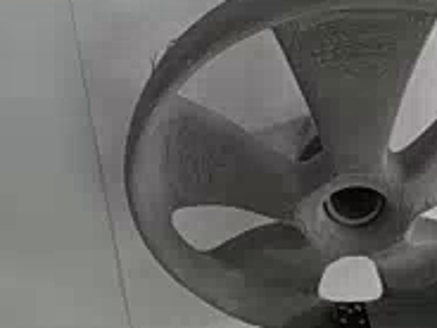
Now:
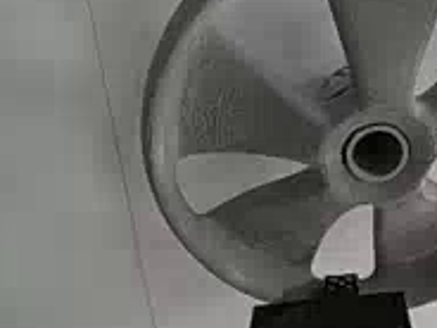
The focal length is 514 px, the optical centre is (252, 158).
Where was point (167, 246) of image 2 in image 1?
[152, 275]
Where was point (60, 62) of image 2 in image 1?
[49, 96]
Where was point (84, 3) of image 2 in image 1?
[74, 39]
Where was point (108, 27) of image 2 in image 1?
[97, 62]
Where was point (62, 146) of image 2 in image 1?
[50, 176]
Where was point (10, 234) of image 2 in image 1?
out of view
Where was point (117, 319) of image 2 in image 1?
out of view
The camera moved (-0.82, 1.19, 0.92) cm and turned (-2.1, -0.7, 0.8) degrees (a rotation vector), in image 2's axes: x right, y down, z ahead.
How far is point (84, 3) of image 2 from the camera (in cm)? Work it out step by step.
Same point in image 1: (74, 39)
Lens distortion: small
With the camera's turn undone = (74, 39) rotated by (2.1, 0.7, -0.8) degrees = (78, 22)
Disparity in y = 22 - 3 = 19 px
Pixels from centre = 22 - 158 = -136 px
Depth = (focal length × move down - pixels from centre × move ahead) / disparity = (514 × 1.19 - (-136) × 0.92) / 19 = (611.66 - (-125.12)) / 19 = 736.78 / 19 = 38.8 cm
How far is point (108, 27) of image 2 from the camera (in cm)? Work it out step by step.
Same point in image 1: (97, 62)
Lens distortion: small
With the camera's turn undone = (97, 62) rotated by (2.1, 0.7, -0.8) degrees = (101, 45)
Disparity in y = 45 - 27 = 18 px
Pixels from centre = 45 - 158 = -113 px
Depth = (focal length × move down - pixels from centre × move ahead) / disparity = (514 × 1.19 - (-113) × 0.92) / 18 = (611.66 - (-103.96)) / 18 = 715.62 / 18 = 39.8 cm
